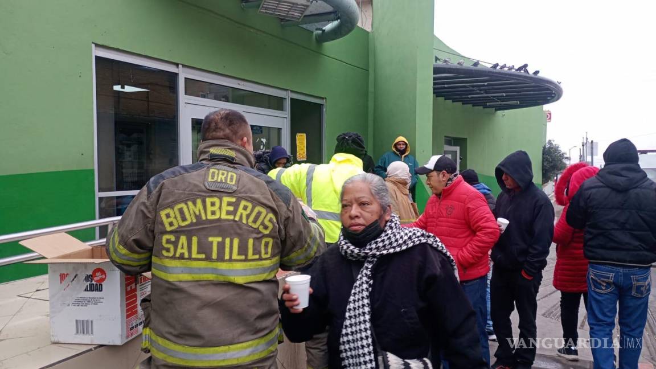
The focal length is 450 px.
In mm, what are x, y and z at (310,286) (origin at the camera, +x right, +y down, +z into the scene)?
(-88, 501, 2203)

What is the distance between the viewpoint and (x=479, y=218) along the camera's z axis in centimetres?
390

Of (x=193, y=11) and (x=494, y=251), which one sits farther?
(x=193, y=11)

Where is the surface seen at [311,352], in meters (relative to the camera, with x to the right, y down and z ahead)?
(-0.11, 1.11, 2.94)

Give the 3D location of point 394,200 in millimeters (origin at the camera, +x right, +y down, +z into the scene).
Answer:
(817, 200, 5500)

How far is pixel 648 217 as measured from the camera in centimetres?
383

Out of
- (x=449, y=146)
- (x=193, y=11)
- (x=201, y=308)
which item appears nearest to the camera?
(x=201, y=308)

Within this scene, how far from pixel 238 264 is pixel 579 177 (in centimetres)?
401

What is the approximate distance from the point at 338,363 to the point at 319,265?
0.47m

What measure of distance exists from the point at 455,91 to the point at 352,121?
448 cm

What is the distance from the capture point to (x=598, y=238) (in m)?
4.00

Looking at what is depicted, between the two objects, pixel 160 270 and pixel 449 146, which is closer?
pixel 160 270

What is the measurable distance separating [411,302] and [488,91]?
12.2 metres

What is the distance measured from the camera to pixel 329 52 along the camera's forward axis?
355 inches

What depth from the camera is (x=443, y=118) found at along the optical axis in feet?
45.9

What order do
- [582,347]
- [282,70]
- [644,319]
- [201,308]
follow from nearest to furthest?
[201,308] < [644,319] < [582,347] < [282,70]

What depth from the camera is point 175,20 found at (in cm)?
592

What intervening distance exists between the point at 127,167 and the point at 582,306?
6.77 m

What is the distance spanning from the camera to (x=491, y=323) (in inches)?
224

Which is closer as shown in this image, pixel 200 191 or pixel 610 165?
pixel 200 191

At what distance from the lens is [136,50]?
17.8 ft

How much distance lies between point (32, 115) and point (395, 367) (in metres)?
4.29

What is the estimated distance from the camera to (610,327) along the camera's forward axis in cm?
398
